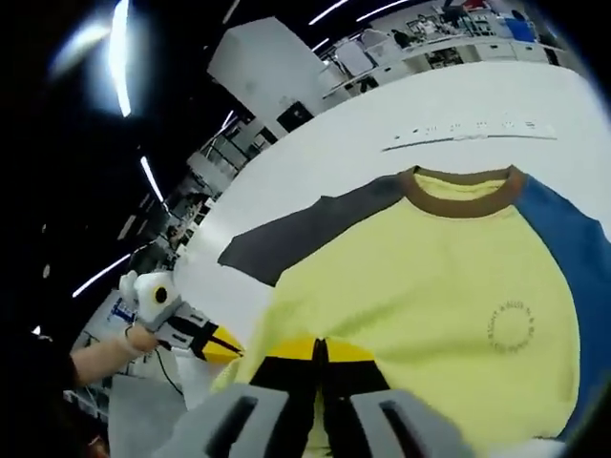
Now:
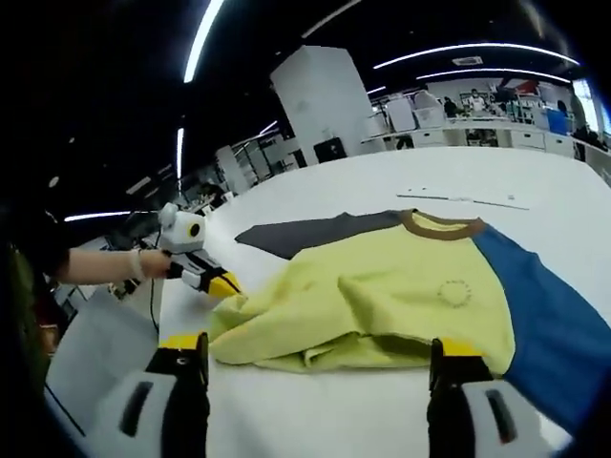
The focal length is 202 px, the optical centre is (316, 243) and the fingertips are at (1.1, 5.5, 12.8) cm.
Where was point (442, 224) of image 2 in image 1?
[465, 186]
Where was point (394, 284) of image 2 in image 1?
[422, 326]
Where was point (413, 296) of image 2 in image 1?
[455, 345]
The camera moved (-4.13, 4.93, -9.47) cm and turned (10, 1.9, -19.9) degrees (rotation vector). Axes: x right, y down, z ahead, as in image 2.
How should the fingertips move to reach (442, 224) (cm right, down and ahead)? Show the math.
Same point in image 1: (465, 186)
Lens distortion: significant, but it mostly cancels in the depth
Corrected for the turn = (465, 186) rotated by (-10, -1.9, 19.9) degrees = (458, 273)
Shift in y = 273 − 224 = 49 px
Pixels from centre = 273 − 243 = 30 px
Depth = (focal length × move down − pixels from centre × move ahead) ÷ shift = (202 × 4.93 − 30 × (-9.47)) ÷ 49 = (995.86 − (-284.1)) ÷ 49 = 1279.96 ÷ 49 = 26.1 cm
Right of the camera ≈ 19.0 cm
Down from the camera ≈ -2.8 cm
From the fingertips = (right, down, depth) − fingertips = (19.0, -2.8, 26.1) − (1.1, 5.5, 12.8) = (17.9, -8.3, 13.3) cm
Is that point where the fingertips would close? no
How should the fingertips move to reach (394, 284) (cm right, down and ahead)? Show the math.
Same point in image 1: (422, 326)
Lens distortion: too large to triangulate
Depth ≈ 19.8 cm
Right of the camera ≈ 8.2 cm
Down from the camera ≈ 4.4 cm
From the fingertips = (right, down, depth) − fingertips = (8.2, 4.4, 19.8) − (1.1, 5.5, 12.8) = (7.1, -1.1, 7.0) cm
Is that point where the fingertips would close? no
